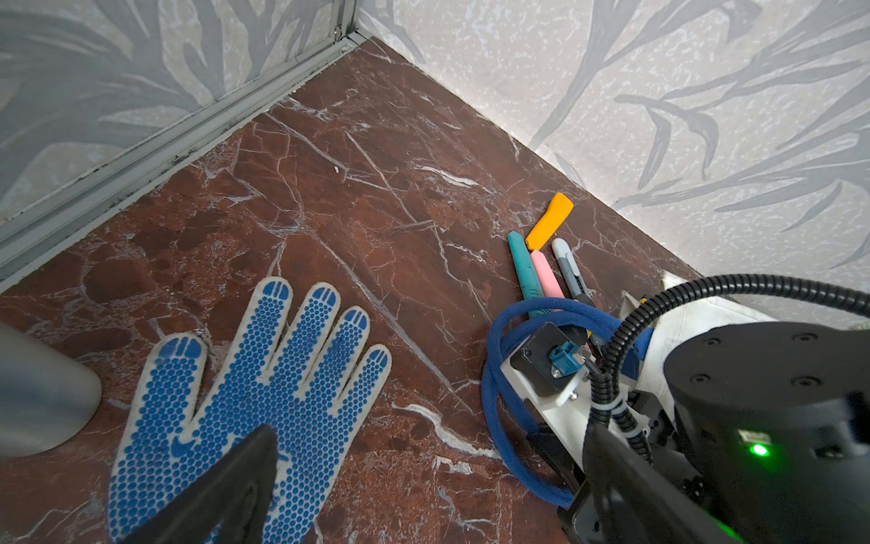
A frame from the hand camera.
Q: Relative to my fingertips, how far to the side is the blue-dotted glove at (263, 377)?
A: 4.9 inches left
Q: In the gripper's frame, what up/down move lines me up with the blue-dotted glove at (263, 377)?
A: 3.0 inches down
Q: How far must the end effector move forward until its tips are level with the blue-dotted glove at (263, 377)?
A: 4.1 inches
